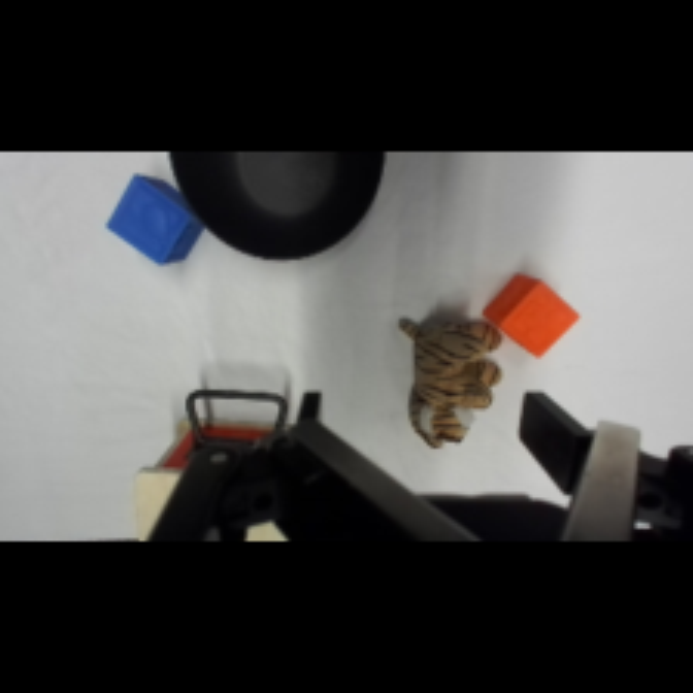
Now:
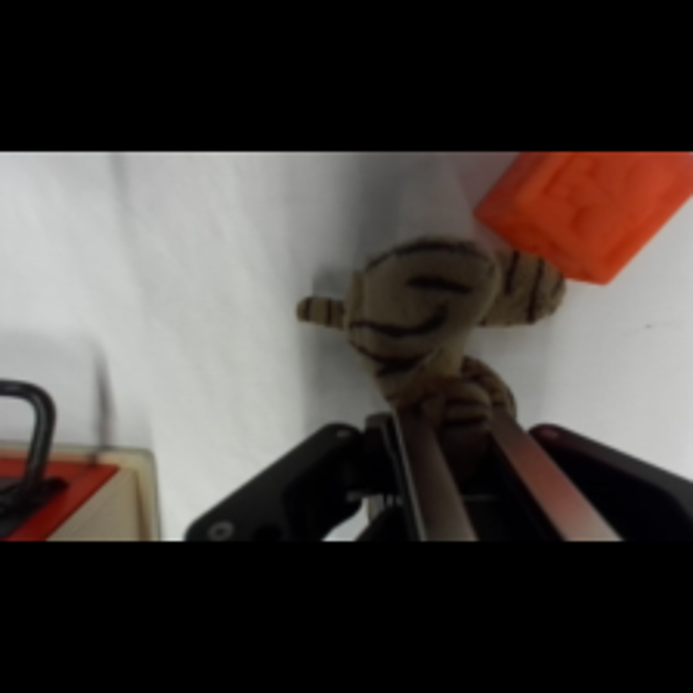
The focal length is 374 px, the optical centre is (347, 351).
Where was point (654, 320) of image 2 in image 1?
[568, 364]
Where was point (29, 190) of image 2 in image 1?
[266, 298]
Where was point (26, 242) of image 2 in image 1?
[260, 322]
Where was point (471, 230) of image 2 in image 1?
[481, 321]
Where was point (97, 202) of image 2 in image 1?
[299, 304]
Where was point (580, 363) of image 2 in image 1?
[531, 385]
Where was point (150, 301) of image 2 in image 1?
[318, 351]
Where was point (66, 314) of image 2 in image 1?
[274, 356]
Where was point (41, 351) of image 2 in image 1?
[258, 374]
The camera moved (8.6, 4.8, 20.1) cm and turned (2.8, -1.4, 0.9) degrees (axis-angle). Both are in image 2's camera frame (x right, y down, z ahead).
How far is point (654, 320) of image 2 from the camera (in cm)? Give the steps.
Match in image 1: (568, 364)
Lens distortion: small
Corrected for the turn = (568, 364) rotated by (-2.8, 1.4, -0.9) degrees = (581, 379)
Shift in x = 581 - 654 = -73 px
Pixels from centre = 581 - 347 = 234 px
Depth = (focal length × move right - pixels from centre × move ahead) / shift = (374 × 8.6 - 234 × 20.1) / (-73) = (3216.4 - 4703.4) / (-73) = -1487 / (-73) = 20.4 cm
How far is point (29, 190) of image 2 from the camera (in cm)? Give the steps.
Match in image 1: (266, 298)
Lens distortion: small
Corrected for the turn = (266, 298) rotated by (-2.8, 1.4, -0.9) degrees = (275, 318)
Shift in x = 275 - 29 = 246 px
Pixels from centre = 275 - 347 = -72 px
Depth = (focal length × move right - pixels from centre × move ahead) / shift = (374 × 8.6 - (-72) × 20.1) / 246 = (3216.4 - (-1447.2)) / 246 = 4663.6 / 246 = 19.0 cm
